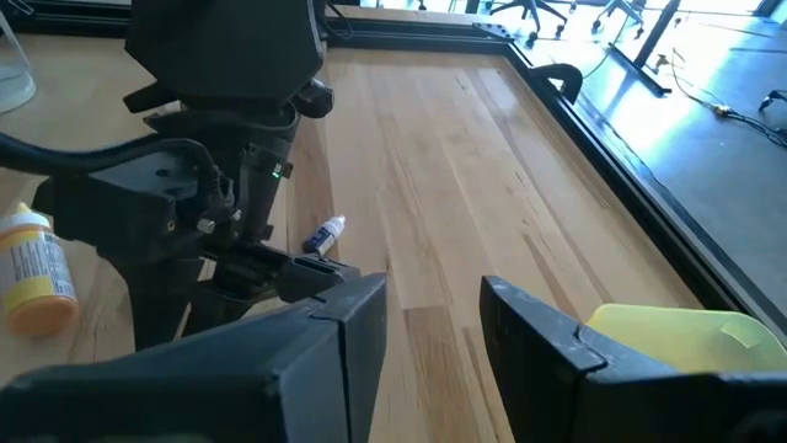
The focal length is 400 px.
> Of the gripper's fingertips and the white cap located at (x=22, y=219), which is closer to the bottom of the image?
the gripper's fingertips
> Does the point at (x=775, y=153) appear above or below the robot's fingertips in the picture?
above
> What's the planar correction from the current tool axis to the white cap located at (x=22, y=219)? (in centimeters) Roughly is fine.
left: 29 / down: 5
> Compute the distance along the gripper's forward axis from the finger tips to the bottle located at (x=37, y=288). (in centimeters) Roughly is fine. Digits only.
13
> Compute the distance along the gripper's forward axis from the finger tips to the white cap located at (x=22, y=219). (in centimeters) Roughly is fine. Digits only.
18
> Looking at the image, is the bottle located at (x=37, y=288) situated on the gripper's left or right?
left
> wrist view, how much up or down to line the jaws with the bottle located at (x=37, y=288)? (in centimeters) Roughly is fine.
down: 7
